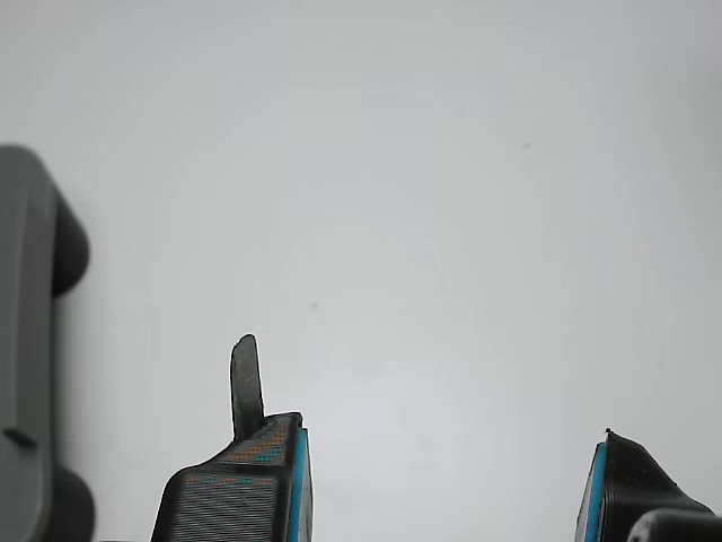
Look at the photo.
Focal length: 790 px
depth to the spot at (388, 428):
28.9 centimetres.
depth to the spot at (534, 407):
29.1 centimetres.
depth to the spot at (361, 224):
32.7 centimetres.
depth to the spot at (671, 173):
33.5 centimetres.
depth to the spot at (166, 409):
29.4 centimetres.
depth to the spot at (395, 425):
29.0 centimetres.
distance camera to the spot at (134, 425):
29.1 centimetres.
